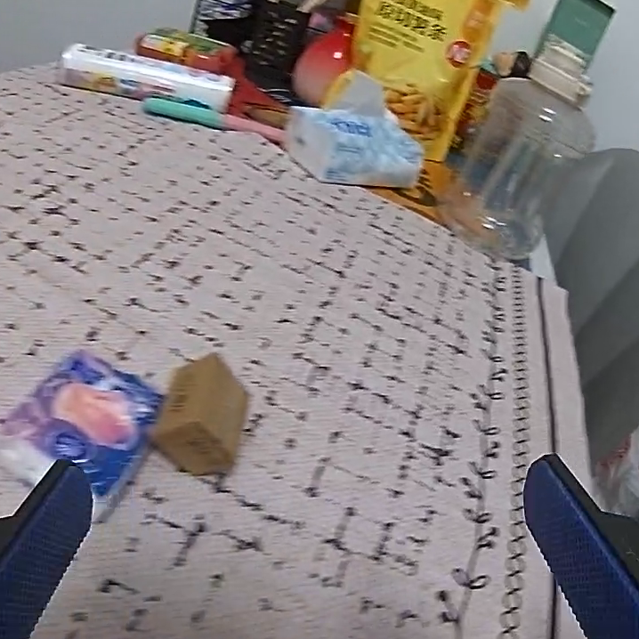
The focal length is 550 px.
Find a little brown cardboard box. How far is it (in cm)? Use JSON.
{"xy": [203, 422], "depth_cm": 22.1}
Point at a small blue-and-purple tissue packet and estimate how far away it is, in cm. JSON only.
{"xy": [79, 422], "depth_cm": 22.0}
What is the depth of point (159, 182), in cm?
44.1
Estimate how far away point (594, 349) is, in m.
0.781
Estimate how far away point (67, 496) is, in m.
0.100
